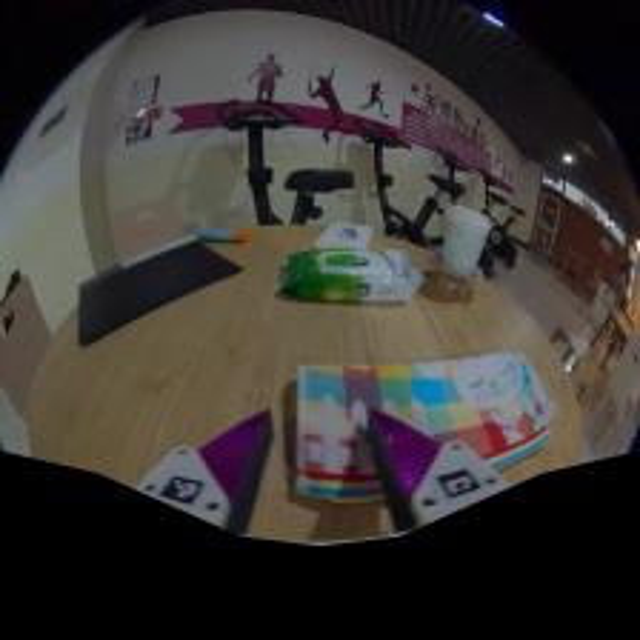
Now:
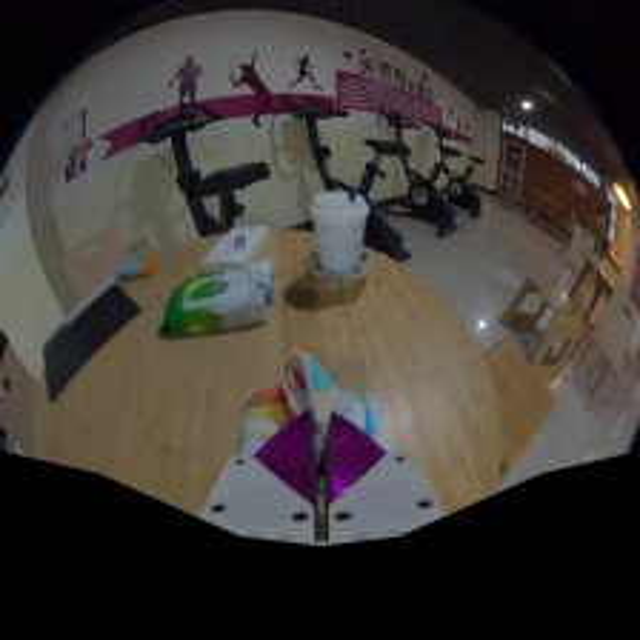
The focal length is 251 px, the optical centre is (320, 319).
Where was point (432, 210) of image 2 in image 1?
hidden
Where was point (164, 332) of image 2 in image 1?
[287, 293]
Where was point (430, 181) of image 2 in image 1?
hidden
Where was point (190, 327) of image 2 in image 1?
[326, 291]
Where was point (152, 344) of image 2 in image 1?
[271, 302]
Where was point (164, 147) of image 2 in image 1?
[235, 138]
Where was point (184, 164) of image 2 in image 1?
[256, 158]
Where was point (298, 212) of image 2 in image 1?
hidden
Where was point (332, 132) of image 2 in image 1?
[393, 163]
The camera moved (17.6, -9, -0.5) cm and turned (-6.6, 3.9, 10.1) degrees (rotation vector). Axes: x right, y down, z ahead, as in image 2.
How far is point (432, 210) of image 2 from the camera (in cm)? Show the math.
Match in image 1: hidden, so can't triangulate
Depth: about 259.8 cm
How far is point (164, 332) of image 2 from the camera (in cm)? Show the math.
Match in image 1: (287, 293)
Lens distortion: too large to triangulate
Depth: about 36.1 cm
